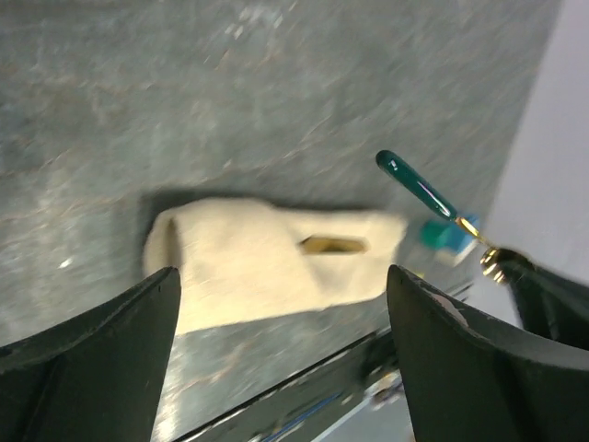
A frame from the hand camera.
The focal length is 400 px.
estimated depth of point x=36, y=20: 15.2 cm
estimated depth of point x=449, y=147: 49.9 cm
estimated depth of point x=516, y=114: 66.7 cm
estimated depth of point x=100, y=210: 19.6 cm
estimated depth of point x=183, y=366: 27.7 cm
estimated depth of point x=398, y=86: 36.1 cm
point x=193, y=88 distance to camera: 21.2 cm
distance from point x=516, y=114 to point x=398, y=86: 41.6 cm
